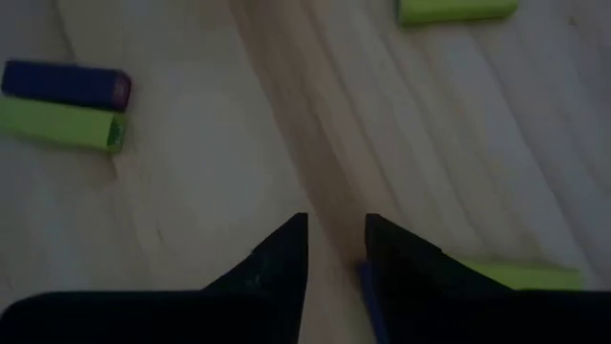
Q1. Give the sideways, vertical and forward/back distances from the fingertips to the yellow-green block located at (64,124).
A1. Left by 16.4 cm; up by 1.7 cm; forward by 9.5 cm.

